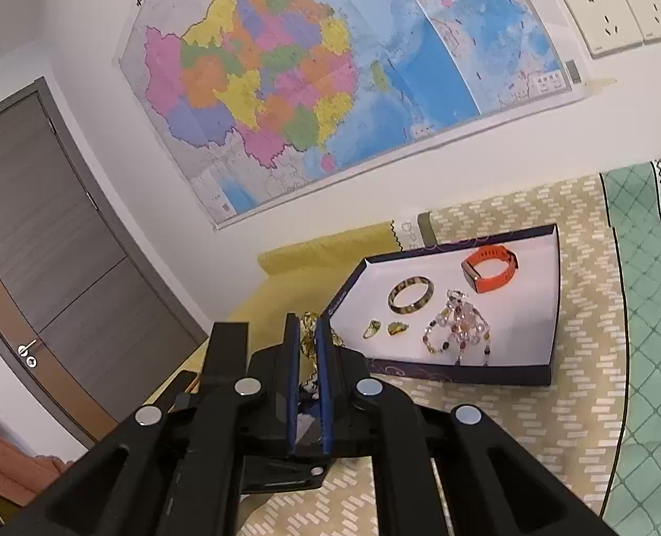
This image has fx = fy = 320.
> Please tell me the depth of the point at (224, 251) as seen from the camera. Answer in centimetres.
100
> Out of the point at (564, 211) and the point at (47, 101), which one is the farther away?
point at (47, 101)
> How far is the point at (452, 54) from where the picture was taken? Answer in centimetres.
32
> ok so the point at (74, 427) and the point at (526, 140), which one is further away from the camera in this shot
point at (74, 427)
> What distance is the point at (96, 301) from the camera at? Answer in centimetres.
124
> The point at (74, 427) and the point at (564, 211): distance? Answer in centimetres.
195
